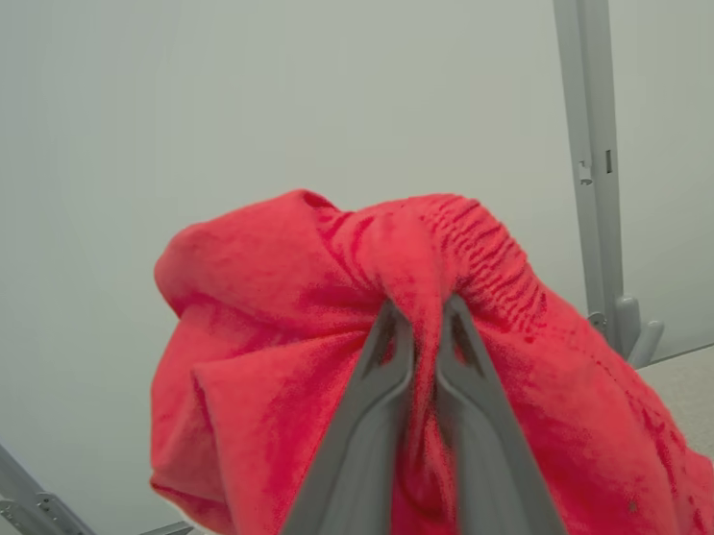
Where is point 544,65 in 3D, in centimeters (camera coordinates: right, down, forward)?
(23.5, -25.3, 57.2)

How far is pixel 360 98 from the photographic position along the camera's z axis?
0.582 m

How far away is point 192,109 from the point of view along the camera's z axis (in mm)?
582

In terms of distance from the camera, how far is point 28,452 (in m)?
0.787

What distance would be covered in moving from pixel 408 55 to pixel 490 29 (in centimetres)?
10.2

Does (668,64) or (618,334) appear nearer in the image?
(668,64)

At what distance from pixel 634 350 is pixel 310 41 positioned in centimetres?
69.3

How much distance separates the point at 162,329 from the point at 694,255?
824 millimetres

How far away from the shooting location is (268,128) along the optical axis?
594mm

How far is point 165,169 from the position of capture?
24.05 inches

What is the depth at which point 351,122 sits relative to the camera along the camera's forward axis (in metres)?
0.594

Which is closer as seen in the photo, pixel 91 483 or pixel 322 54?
pixel 322 54

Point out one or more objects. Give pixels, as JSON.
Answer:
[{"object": "garment", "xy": [255, 385]}]

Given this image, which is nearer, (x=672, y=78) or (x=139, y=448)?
(x=672, y=78)

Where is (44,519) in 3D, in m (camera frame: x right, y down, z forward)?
(-0.523, 0.423, 0.810)

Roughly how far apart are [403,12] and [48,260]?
1.803ft

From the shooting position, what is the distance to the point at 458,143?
609 millimetres

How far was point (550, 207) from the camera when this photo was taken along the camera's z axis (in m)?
0.650
